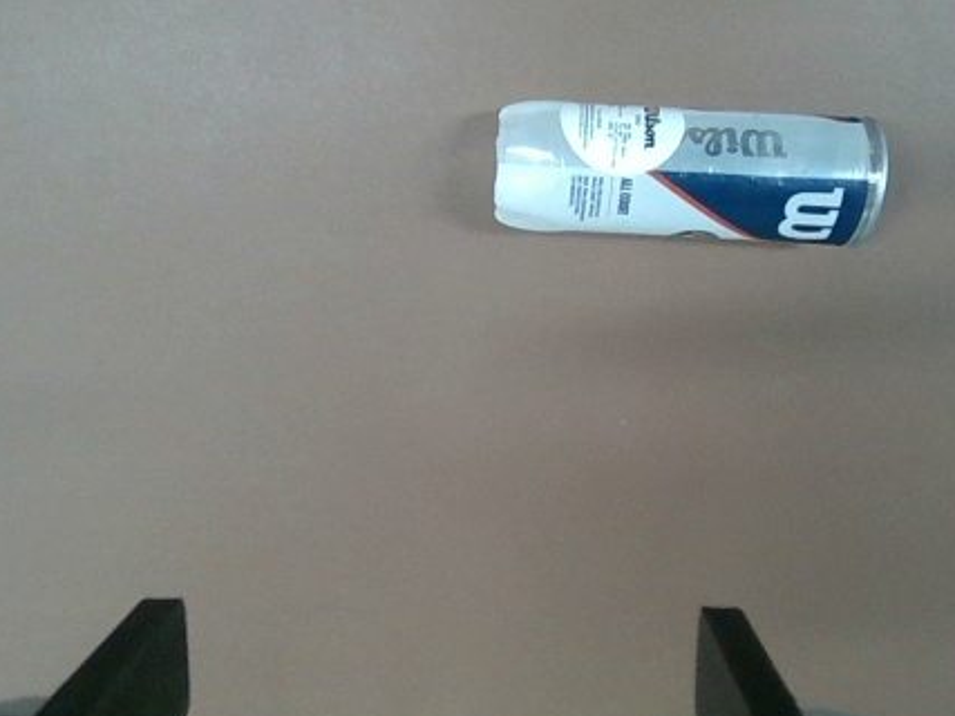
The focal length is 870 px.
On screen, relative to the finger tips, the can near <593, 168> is higher.
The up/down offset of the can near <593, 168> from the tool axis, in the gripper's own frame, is 0.122 m up.
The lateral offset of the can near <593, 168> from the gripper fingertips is 0.062 m to the right.
